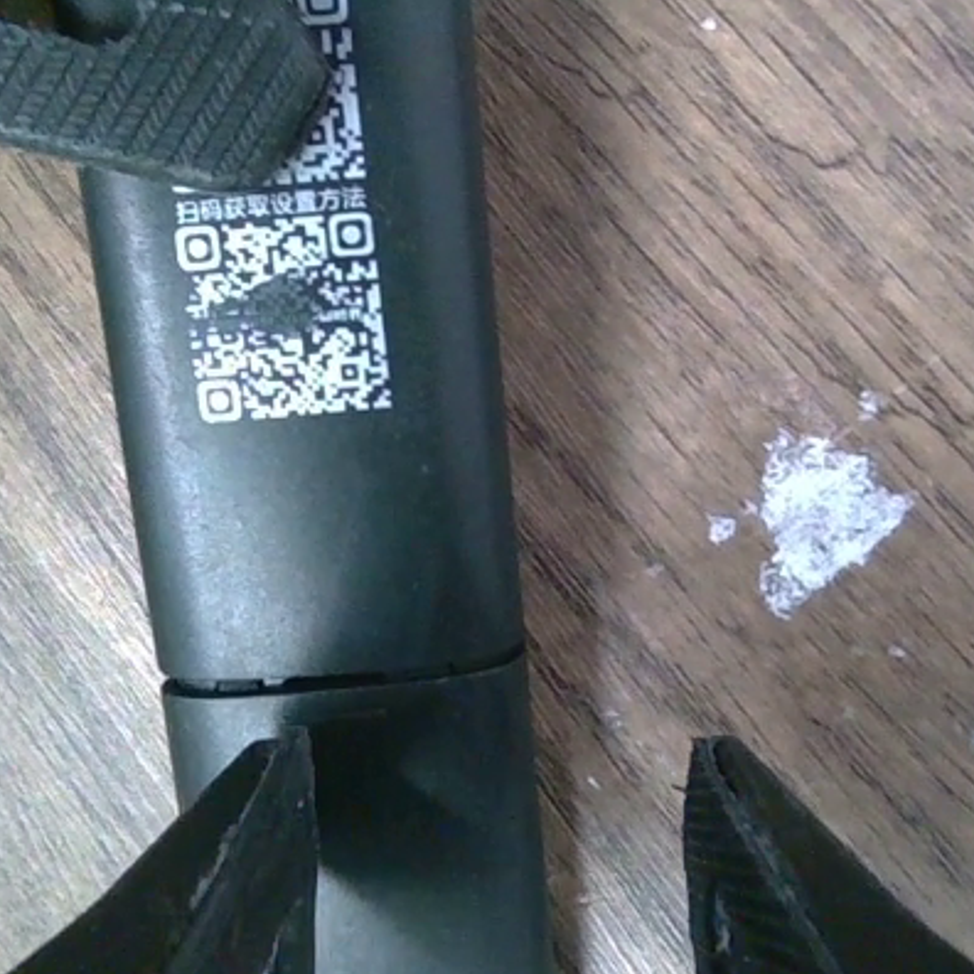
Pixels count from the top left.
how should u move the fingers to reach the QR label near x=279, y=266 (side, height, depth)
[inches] 1.0in to the left, 1.9in up, 0.7in forward
